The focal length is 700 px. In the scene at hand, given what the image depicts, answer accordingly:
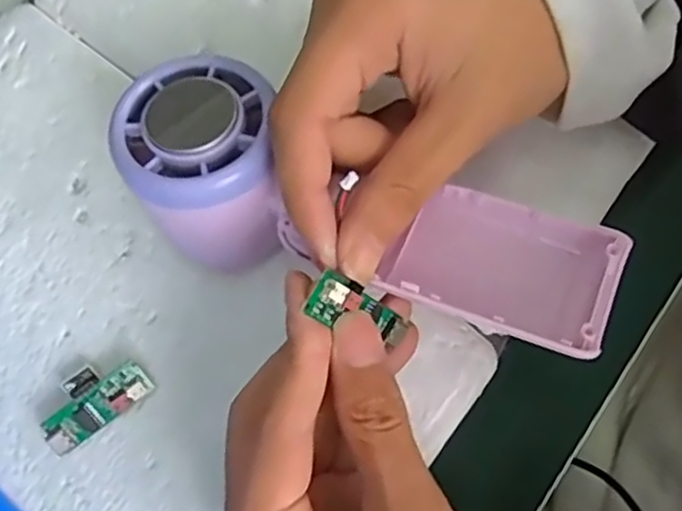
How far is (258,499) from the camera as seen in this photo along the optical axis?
18.9 cm

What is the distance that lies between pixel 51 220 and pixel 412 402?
0.156 m

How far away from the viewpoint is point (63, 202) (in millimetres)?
275

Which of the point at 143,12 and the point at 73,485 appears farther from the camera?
the point at 143,12

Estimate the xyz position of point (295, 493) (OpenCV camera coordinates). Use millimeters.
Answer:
(-13, 66, 192)

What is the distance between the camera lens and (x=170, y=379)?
0.845ft

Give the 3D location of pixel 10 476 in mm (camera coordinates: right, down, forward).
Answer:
(-119, 79, 250)

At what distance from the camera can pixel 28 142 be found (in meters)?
0.279

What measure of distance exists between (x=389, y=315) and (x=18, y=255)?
0.149m

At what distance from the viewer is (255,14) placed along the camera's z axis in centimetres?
29.9

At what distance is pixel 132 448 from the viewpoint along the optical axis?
0.825 ft

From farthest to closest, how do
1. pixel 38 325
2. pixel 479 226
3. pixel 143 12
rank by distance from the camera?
pixel 143 12 > pixel 38 325 > pixel 479 226

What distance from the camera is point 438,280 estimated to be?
0.235 m

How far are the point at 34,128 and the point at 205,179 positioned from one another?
0.358 ft

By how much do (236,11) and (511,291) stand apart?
16.8 centimetres

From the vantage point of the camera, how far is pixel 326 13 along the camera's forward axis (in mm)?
201

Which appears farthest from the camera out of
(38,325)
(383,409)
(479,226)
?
(38,325)

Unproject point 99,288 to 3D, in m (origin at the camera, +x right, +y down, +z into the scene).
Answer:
(-0.093, 0.013, 0.268)

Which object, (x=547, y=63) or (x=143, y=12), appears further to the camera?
(x=143, y=12)

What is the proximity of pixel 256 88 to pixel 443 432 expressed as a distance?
0.459 feet

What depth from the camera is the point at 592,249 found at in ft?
0.717

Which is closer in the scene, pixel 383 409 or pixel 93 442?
pixel 383 409
